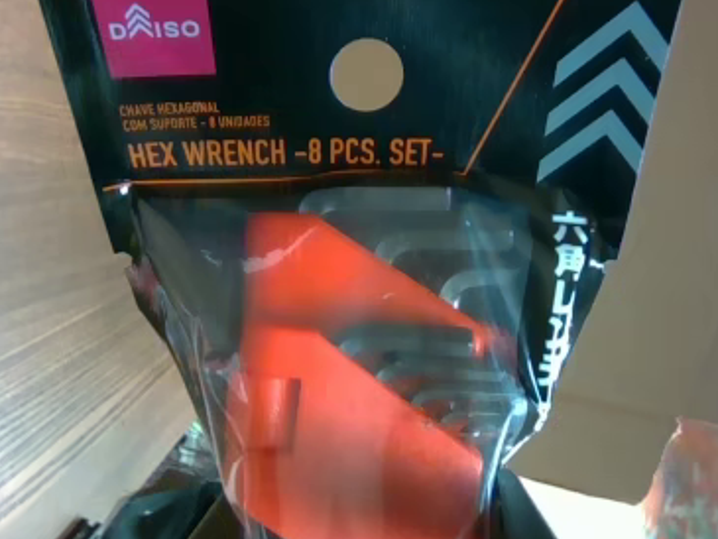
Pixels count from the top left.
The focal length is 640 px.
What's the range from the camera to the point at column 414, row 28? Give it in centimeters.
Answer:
8.0 centimeters
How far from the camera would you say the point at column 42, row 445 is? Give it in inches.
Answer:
18.5 inches
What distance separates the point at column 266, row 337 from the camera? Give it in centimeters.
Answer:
8.2 centimeters
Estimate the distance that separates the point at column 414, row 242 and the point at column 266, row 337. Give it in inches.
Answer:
0.9 inches
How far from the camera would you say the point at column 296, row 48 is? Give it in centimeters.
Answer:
8.1 centimeters
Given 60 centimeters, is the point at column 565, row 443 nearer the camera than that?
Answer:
No
